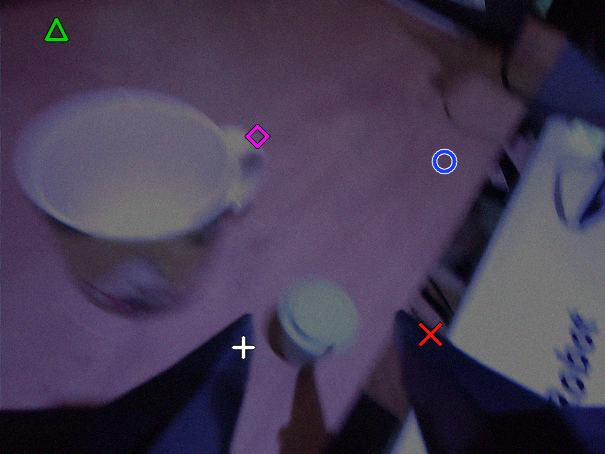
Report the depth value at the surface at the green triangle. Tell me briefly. Depth: 35.0 cm.
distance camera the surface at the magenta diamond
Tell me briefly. Estimated at 32.1 cm.
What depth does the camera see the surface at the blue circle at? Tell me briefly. Around 35.0 cm.
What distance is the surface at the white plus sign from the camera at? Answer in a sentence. The depth is 11.5 cm.
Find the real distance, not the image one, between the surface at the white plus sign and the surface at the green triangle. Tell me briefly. Looks like 35.9 cm.
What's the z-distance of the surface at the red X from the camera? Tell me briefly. Roughly 11.1 cm.
